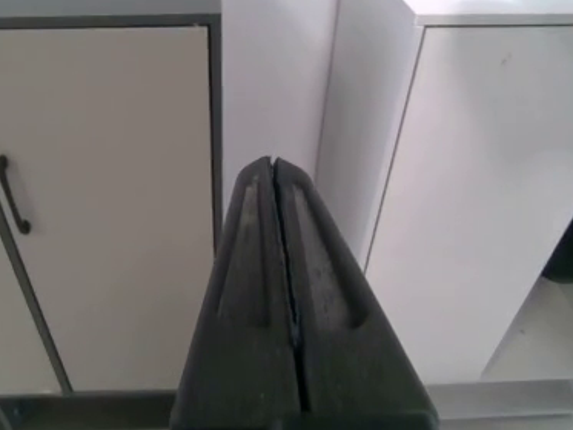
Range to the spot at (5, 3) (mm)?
394 millimetres
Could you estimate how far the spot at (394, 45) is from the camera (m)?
0.470 metres
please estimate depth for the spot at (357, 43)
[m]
0.578 metres
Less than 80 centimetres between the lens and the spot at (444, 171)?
yes
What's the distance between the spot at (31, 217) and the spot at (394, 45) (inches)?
15.6 inches
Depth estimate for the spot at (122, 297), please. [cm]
60.2 centimetres
